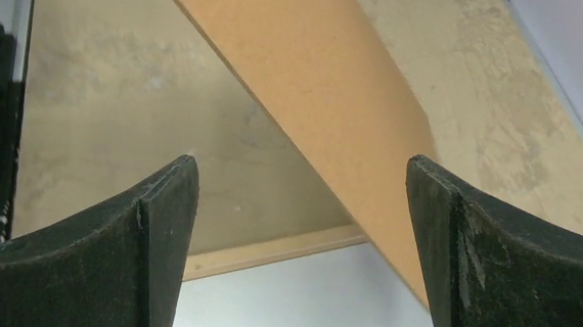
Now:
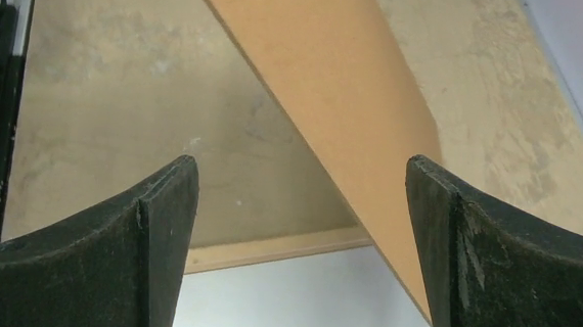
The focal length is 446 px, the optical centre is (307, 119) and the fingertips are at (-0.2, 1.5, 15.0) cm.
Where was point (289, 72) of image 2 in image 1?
[262, 65]
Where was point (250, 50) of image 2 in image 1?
[221, 47]
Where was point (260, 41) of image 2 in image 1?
[232, 38]
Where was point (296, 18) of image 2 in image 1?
[271, 22]
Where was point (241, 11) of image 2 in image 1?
[216, 17]
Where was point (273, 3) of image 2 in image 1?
[248, 9]
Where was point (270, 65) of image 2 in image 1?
[242, 60]
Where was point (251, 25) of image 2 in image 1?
[225, 28]
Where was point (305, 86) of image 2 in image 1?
[282, 83]
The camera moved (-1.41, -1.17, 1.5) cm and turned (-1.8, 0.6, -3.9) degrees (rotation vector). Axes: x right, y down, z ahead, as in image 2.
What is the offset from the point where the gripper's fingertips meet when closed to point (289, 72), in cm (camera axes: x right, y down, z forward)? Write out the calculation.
In image 1: (262, 65)
Lens distortion: small
Corrected for the turn = (262, 65) rotated by (1.8, -0.6, 3.9) degrees = (261, 48)
Shift in x = 261 − 289 = -28 px
Pixels from centre = 261 − 307 = -46 px
Depth = (focal length × move right − pixels from centre × move ahead) / shift = (446 × (-1.41) − (-46) × 1.5) / (-28) = (-628.86 − (-69)) / (-28) = -559.86 / (-28) = 20.0 cm
Right of the camera = (x − centre x) × depth / focal length = (289 − 307) × 20.0 / 446 = -0.8 cm
Down from the camera = (y − centre y) × depth / focal length = (72 − 119) × 20.0 / 446 = -2.1 cm
From the fingertips = (right, down, depth) − fingertips = (-0.8, -2.1, 20.0) − (-0.2, 1.5, 15.0) = (-0.6, -3.6, 5.0) cm
If I closed now, would that point be between the fingertips? no
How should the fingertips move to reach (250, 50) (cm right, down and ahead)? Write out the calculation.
In image 1: (221, 47)
Lens distortion: small
Corrected for the turn = (221, 47) rotated by (1.8, -0.6, 3.9) degrees = (221, 26)
Shift in x = 221 − 250 = -29 px
Pixels from centre = 221 − 307 = -86 px
Depth = (focal length × move right − pixels from centre × move ahead) / shift = (446 × (-1.41) − (-86) × 1.5) / (-29) = (-628.86 − (-129)) / (-29) = -499.86 / (-29) = 17.2 cm
Right of the camera = (x − centre x) × depth / focal length = (250 − 307) × 17.2 / 446 = -2.2 cm
Down from the camera = (y − centre y) × depth / focal length = (50 − 119) × 17.2 / 446 = -2.7 cm
From the fingertips = (right, down, depth) − fingertips = (-2.2, -2.7, 17.2) − (-0.2, 1.5, 15.0) = (-2.0, -4.2, 2.2) cm
If I closed now, would that point be between the fingertips? no
